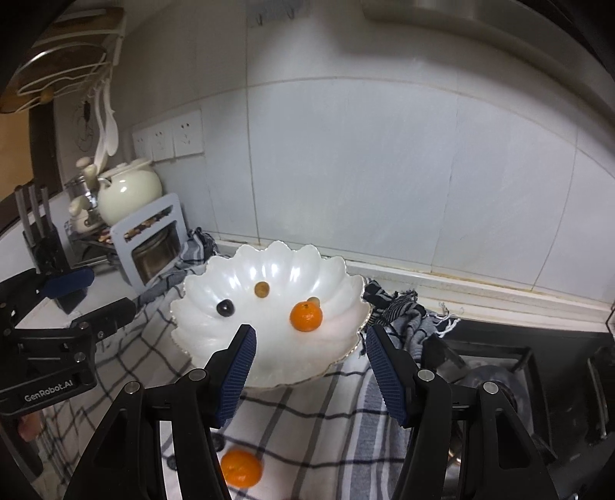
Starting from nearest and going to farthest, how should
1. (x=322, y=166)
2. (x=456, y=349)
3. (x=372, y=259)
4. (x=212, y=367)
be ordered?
1. (x=212, y=367)
2. (x=456, y=349)
3. (x=322, y=166)
4. (x=372, y=259)

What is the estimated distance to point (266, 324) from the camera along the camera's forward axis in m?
0.36

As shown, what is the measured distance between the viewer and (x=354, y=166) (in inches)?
13.46

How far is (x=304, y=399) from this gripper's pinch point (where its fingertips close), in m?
0.18

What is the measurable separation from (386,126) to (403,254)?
0.22m

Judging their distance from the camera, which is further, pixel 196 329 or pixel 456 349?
pixel 196 329

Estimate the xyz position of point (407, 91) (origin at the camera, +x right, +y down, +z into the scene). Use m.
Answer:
(0.137, -0.246, 0.250)

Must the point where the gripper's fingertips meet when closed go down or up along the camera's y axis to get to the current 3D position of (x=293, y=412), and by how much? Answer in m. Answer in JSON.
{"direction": "down", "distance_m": 0.139}

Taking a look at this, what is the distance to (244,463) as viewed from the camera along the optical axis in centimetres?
16.3

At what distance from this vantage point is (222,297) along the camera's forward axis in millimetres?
383

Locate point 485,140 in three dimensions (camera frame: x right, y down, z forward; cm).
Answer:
(26.0, -18.5, 24.5)

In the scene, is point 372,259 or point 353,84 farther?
point 372,259

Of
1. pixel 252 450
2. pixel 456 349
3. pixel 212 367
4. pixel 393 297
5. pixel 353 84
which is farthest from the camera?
pixel 393 297

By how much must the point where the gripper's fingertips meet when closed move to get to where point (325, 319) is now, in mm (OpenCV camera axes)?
(22, 48, 231)

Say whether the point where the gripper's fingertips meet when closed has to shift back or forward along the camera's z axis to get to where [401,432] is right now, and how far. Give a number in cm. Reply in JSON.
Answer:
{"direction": "forward", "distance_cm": 5.3}

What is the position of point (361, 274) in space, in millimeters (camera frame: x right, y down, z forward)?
(92, 18, 429)

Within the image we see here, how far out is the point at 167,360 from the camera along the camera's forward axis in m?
0.29

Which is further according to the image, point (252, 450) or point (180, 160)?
point (180, 160)

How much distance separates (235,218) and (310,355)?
314mm

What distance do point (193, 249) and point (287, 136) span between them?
30.6 cm

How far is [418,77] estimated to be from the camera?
0.23 m

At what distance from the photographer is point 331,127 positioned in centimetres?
31.7

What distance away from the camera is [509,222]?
0.963ft

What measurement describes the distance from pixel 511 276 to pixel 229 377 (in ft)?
1.63

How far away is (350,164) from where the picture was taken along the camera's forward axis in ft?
1.12

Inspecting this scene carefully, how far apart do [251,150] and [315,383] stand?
1.255 ft

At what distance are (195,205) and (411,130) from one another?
1.495 feet
